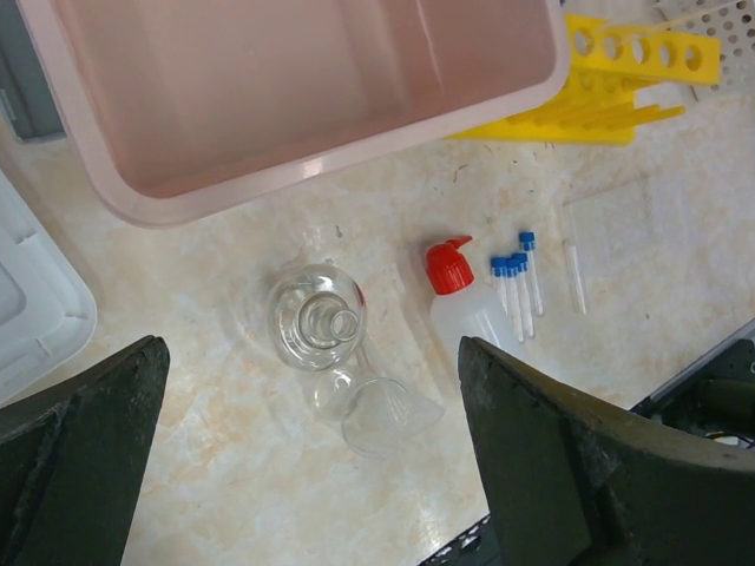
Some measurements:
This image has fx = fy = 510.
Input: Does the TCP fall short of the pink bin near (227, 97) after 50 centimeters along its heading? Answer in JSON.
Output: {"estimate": false}
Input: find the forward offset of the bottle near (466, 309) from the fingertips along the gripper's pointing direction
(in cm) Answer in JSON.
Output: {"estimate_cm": 17.0}
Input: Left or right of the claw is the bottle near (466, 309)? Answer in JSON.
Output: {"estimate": "right"}
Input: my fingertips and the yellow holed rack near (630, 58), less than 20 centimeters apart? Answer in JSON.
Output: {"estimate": false}
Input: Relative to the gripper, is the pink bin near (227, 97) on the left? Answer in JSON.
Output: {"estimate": true}
